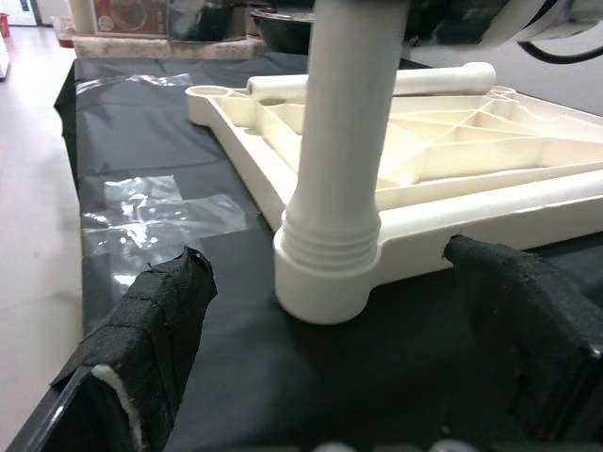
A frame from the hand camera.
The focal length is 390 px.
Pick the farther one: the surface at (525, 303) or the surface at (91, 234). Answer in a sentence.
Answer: Measured from the camera, the farther of the surface at (525, 303) and the surface at (91, 234) is the surface at (91, 234).
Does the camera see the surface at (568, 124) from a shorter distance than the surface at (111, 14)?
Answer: Yes.
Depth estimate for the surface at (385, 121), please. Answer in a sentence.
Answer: From the viewpoint of this photo, the surface at (385, 121) is 146 millimetres away.
